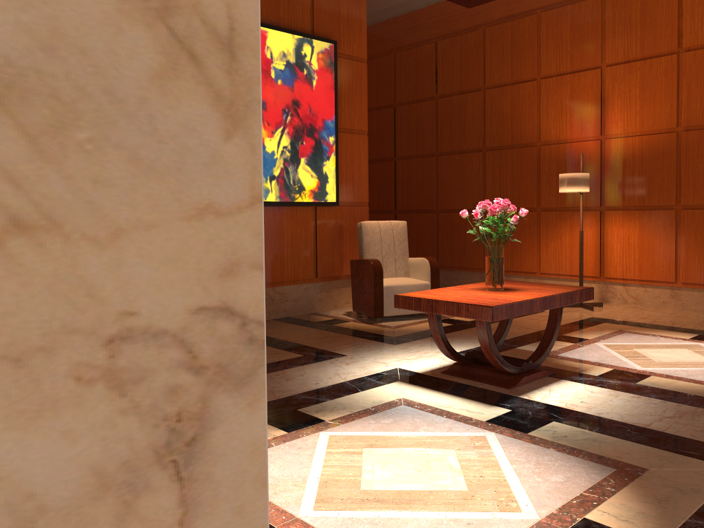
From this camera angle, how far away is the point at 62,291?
23 centimetres

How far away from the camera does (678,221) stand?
6321 mm

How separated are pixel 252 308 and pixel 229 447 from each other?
64mm

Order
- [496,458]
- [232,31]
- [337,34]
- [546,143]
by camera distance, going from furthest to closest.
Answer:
[546,143], [337,34], [496,458], [232,31]

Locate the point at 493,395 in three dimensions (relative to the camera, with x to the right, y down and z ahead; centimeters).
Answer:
(80, 88, 345)

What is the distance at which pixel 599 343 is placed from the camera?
4789 mm

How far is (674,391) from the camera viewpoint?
3.49m

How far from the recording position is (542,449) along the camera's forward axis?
8.73 feet

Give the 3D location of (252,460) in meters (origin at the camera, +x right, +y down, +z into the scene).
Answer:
(-0.05, 0.10, 0.29)

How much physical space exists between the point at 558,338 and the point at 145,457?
5.11 m

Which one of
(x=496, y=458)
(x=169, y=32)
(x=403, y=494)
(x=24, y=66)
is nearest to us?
(x=24, y=66)

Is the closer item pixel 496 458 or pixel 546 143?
pixel 496 458

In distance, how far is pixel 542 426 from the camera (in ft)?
9.67

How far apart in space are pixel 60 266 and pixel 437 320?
11.8 ft

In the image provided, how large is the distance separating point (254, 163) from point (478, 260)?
8069 mm

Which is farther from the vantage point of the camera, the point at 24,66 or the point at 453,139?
the point at 453,139

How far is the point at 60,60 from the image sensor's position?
226mm

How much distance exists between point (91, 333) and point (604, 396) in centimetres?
362

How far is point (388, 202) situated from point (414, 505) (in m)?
7.36

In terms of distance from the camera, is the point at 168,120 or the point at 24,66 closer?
the point at 24,66

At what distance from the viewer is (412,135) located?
29.3ft

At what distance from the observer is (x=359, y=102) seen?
6.77m

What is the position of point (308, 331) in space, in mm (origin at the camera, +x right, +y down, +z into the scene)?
(-387, 817, 5405)
